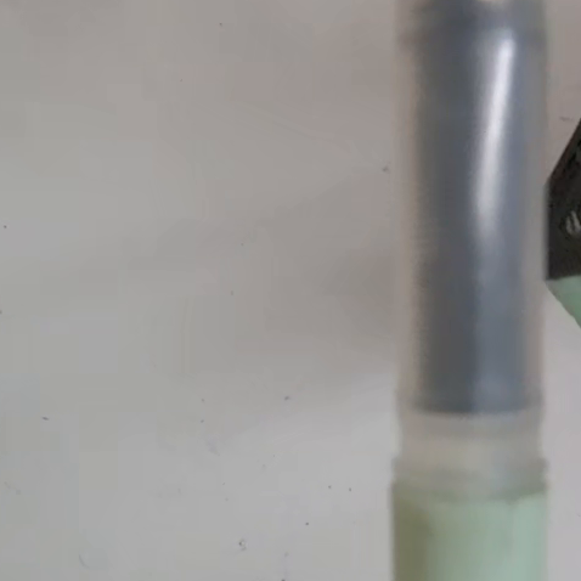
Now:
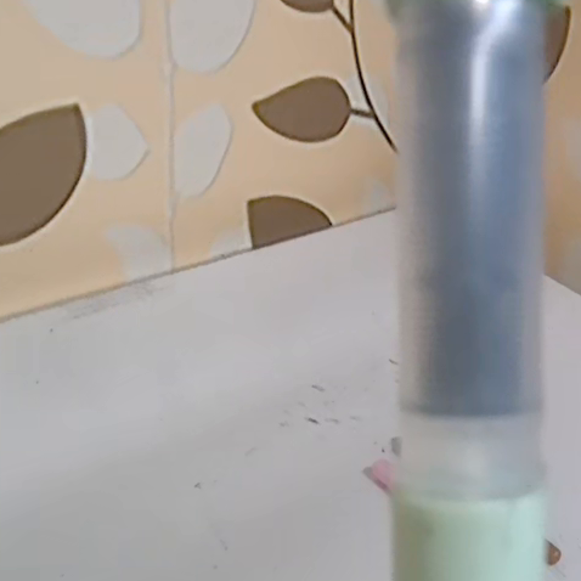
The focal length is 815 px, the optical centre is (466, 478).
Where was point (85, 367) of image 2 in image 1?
[273, 15]
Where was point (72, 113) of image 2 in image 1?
out of view
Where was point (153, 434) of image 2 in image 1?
[343, 104]
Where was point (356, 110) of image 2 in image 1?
out of view
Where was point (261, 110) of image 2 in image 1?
out of view
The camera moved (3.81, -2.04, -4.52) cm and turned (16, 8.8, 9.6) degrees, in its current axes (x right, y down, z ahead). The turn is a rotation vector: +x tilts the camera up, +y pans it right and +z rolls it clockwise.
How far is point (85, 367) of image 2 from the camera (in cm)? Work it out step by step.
Same point in image 1: (273, 15)
Lens distortion: small, but non-square pixels can throw off triangulation
Depth by eye ≈ 57.1 cm
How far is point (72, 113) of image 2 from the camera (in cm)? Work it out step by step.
Same point in image 1: out of view, so can't triangulate
Depth by eye ≈ 59.1 cm
